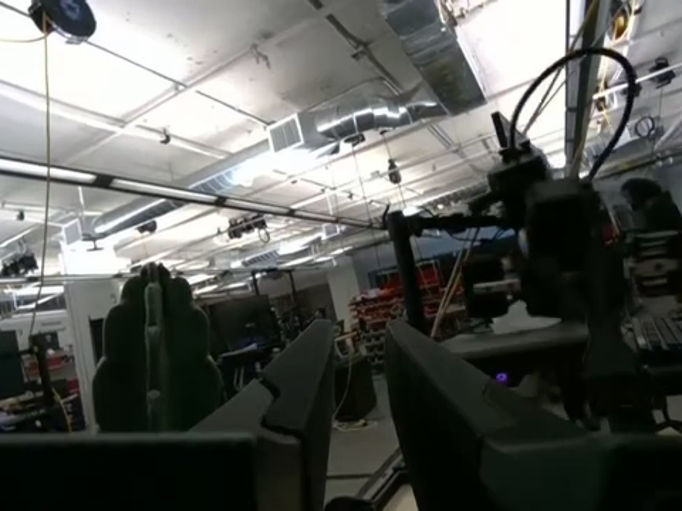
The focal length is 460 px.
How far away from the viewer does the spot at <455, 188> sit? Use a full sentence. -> From the viewpoint of this photo, the spot at <455, 188> is 5.58 m away.
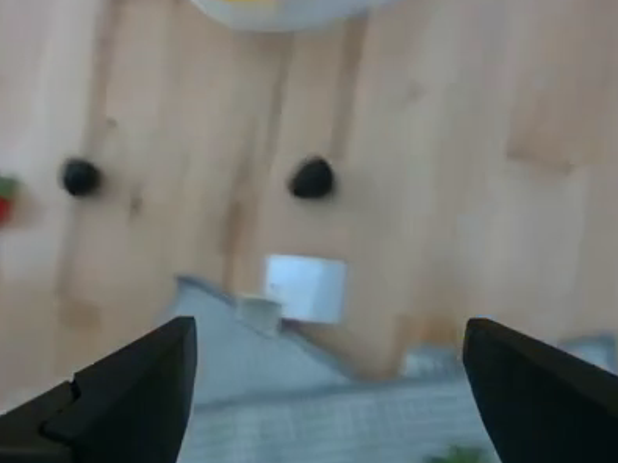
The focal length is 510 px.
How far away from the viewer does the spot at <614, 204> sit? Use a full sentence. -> From the viewpoint of this photo, the spot at <614, 204> is 0.30 m away.
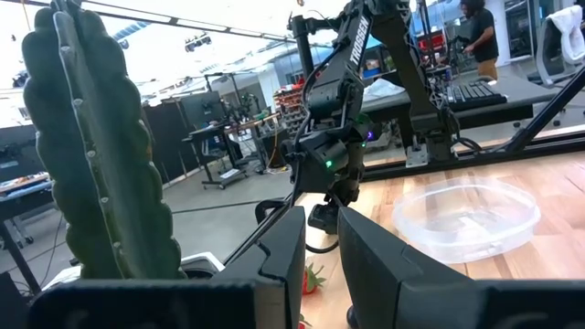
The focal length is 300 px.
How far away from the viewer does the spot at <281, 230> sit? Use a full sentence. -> From the viewpoint of this photo, the spot at <281, 230> is 0.08 m away.
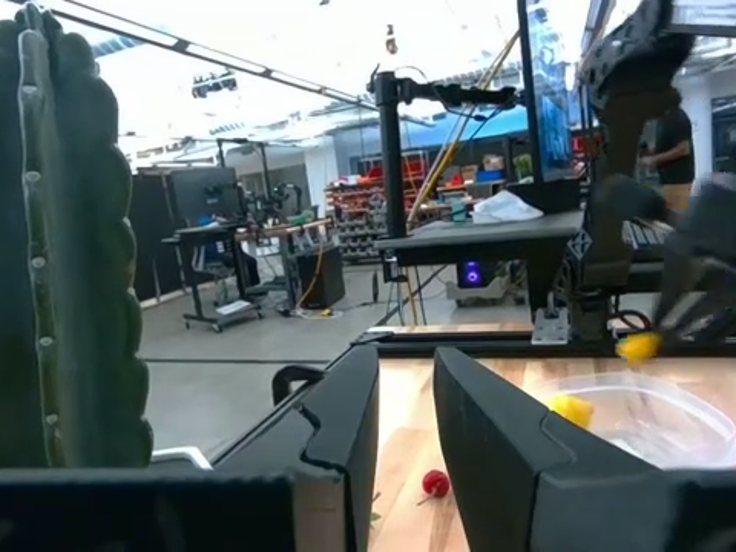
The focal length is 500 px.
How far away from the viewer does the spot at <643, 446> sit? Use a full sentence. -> From the viewpoint of this photo, the spot at <643, 446> is 0.45 m away.
